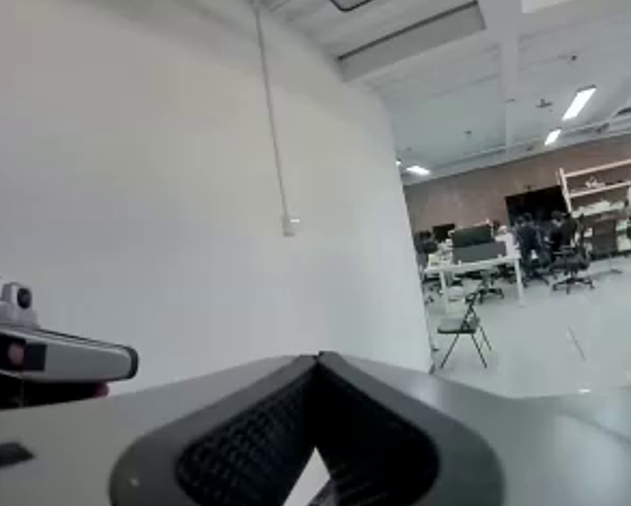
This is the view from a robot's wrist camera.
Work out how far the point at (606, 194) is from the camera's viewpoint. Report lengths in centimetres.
Roughly 456.4 centimetres from the viewpoint.
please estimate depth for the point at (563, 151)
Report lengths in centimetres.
About 460.1 centimetres from the camera.
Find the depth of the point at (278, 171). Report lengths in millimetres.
It's roughly 1492 millimetres from the lens.
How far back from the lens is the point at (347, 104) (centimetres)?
Depth: 227.9 centimetres.
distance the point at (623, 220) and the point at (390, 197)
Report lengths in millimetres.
5106 millimetres or so.
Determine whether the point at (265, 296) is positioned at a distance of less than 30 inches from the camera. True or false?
false
